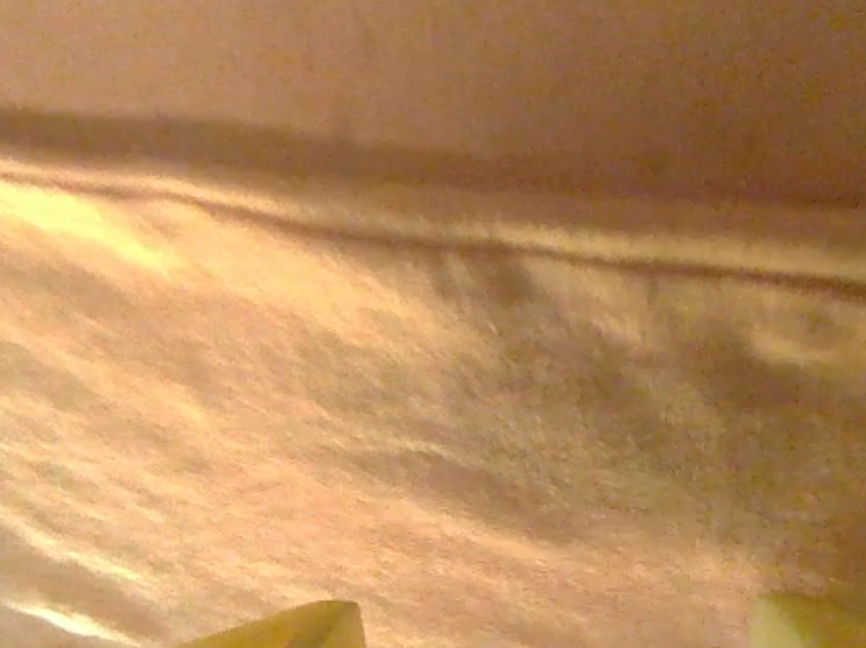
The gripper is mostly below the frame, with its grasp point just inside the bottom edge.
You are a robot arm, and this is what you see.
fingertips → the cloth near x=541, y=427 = 24 mm.
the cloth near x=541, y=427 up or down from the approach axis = Up.
